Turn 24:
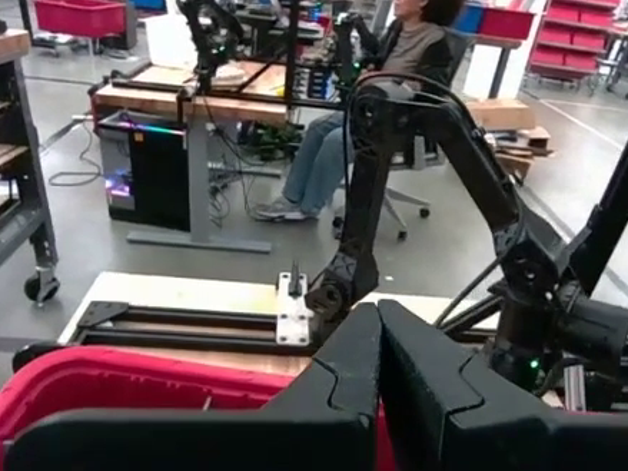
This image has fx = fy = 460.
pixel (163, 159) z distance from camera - 2.3 m
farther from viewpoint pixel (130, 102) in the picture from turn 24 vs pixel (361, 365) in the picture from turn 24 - pixel (130, 102) in the picture from turn 24
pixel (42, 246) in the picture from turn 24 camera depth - 1.8 m
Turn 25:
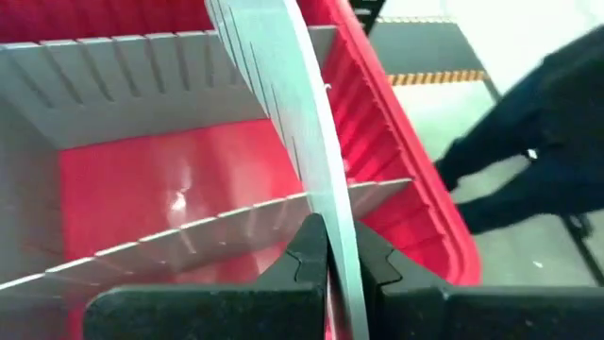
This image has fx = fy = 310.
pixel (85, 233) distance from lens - 0.3 m
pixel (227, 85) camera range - 0.3 m
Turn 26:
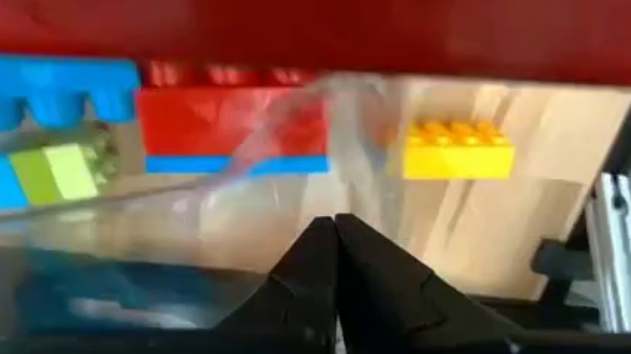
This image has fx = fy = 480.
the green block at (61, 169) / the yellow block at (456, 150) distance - 0.2 m
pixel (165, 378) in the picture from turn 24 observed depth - 0.4 m
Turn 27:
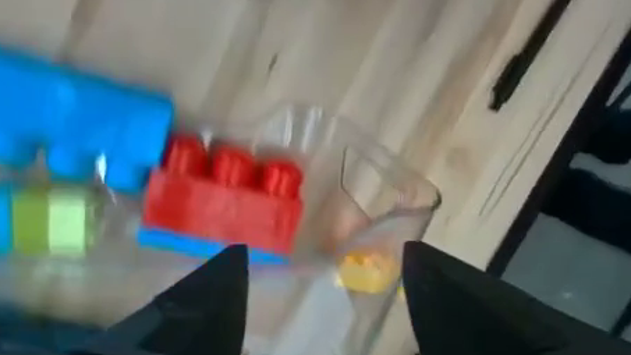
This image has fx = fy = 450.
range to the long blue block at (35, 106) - 0.2 m
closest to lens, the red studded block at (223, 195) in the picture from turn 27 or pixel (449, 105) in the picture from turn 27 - the red studded block at (223, 195) in the picture from turn 27
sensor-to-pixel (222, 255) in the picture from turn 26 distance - 0.3 m
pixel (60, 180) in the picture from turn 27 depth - 0.3 m
